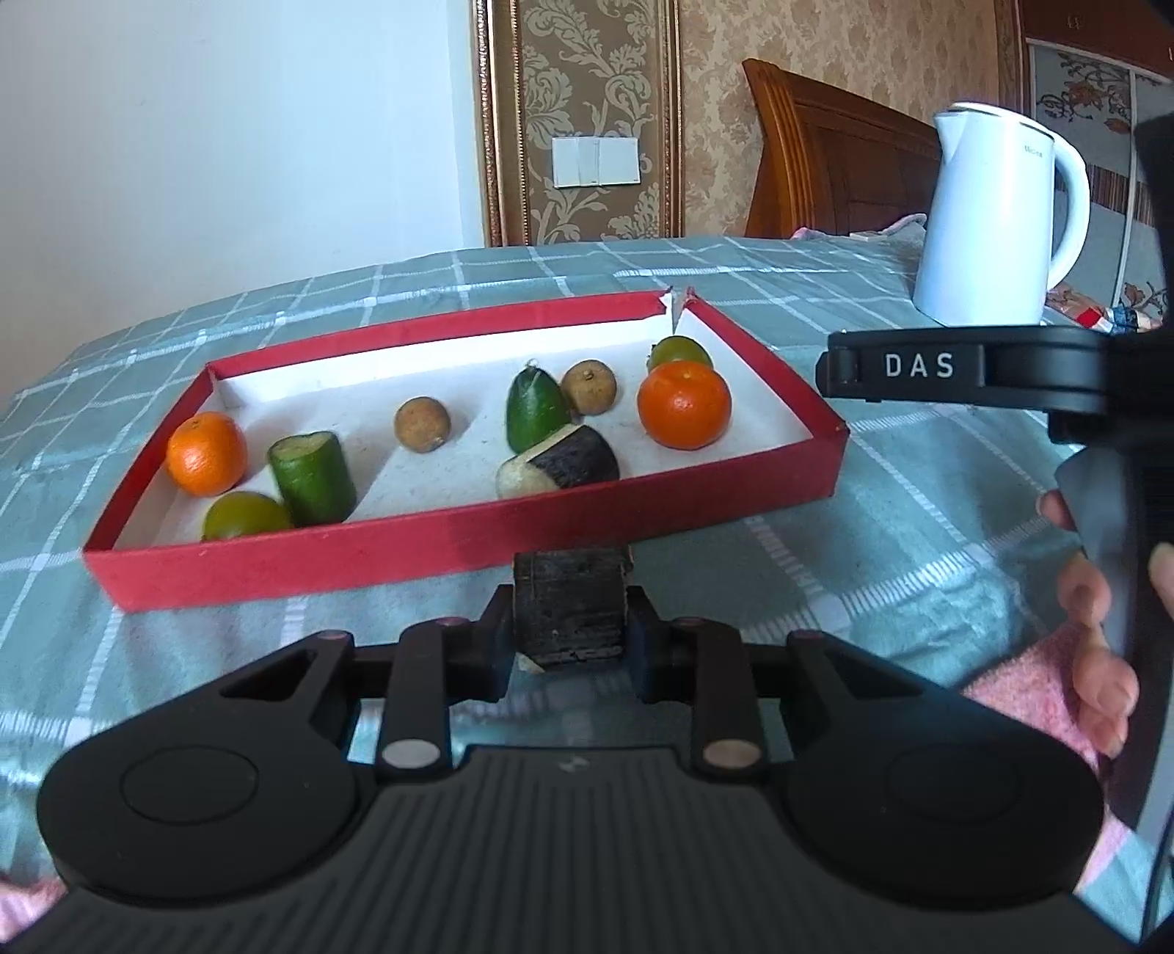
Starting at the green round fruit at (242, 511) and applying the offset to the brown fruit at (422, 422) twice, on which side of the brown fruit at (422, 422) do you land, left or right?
Right

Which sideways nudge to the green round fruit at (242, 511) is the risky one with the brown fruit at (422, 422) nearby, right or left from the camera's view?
Right

